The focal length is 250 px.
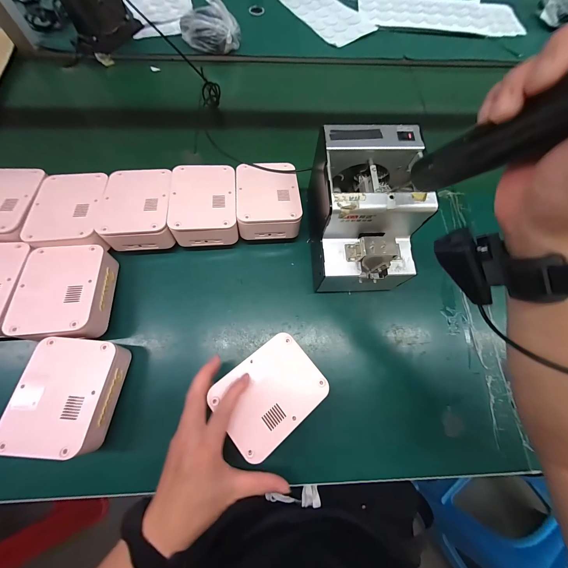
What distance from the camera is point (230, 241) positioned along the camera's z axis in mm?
397

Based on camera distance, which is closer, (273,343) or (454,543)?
(273,343)

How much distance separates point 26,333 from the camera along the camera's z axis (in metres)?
0.310

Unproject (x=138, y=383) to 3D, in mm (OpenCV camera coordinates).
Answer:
(-216, 148, 369)

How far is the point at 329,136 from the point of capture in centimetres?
30.4

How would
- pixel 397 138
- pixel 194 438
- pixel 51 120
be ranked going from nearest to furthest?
pixel 194 438
pixel 397 138
pixel 51 120

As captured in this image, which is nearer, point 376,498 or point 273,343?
point 273,343

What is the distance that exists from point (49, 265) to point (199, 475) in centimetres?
33.4

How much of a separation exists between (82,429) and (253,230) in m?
0.321

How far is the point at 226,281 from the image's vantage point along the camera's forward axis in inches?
15.76

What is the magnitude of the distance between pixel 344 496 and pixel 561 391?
1.059 feet

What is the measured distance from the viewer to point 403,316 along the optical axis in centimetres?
39.2

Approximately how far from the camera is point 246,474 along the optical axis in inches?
10.41

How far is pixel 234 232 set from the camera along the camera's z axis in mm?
379

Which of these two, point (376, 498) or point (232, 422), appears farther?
point (376, 498)

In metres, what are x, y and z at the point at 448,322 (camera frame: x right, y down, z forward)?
(0.257, 0.061, 0.390)

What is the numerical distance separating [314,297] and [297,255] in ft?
0.251

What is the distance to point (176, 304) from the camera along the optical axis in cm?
38.6

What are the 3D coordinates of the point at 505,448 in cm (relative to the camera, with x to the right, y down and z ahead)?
(30.1, 22.4, 33.8)

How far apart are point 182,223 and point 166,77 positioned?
541mm

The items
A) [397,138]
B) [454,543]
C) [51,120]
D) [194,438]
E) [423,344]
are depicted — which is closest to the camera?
[194,438]

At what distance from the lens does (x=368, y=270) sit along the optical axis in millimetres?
330

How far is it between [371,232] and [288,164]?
189 millimetres
